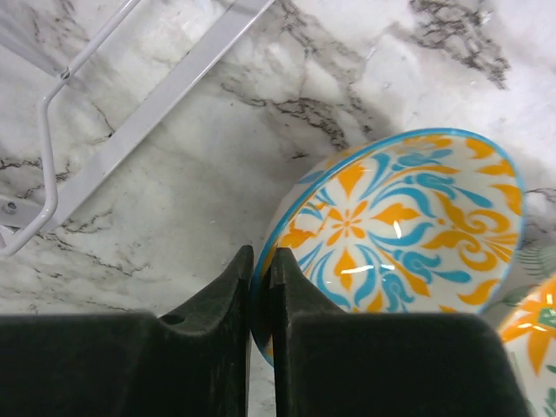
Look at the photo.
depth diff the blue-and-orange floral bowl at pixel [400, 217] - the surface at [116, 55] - 4.4 centimetres
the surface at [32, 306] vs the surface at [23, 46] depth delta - 3.9 centimetres
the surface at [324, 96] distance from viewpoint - 15.8 centimetres
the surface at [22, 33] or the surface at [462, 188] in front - The surface at [22, 33]
